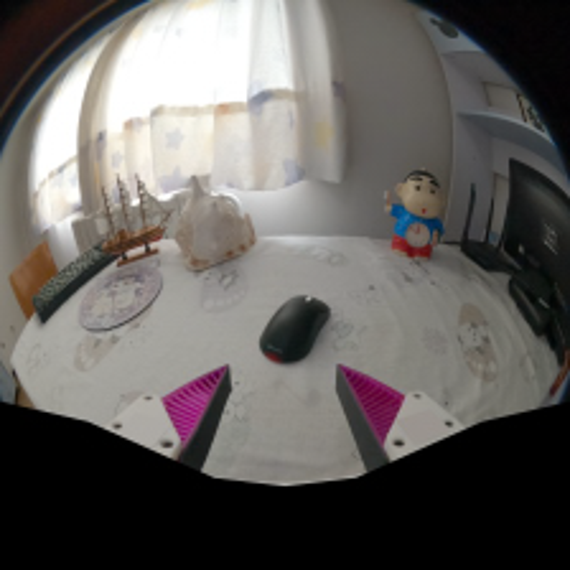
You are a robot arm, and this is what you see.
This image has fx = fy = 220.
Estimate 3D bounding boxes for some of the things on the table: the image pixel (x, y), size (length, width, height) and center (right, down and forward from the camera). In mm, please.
- black computer mouse: [296, 326], [105, 60, 30], [15, 58, 296] mm

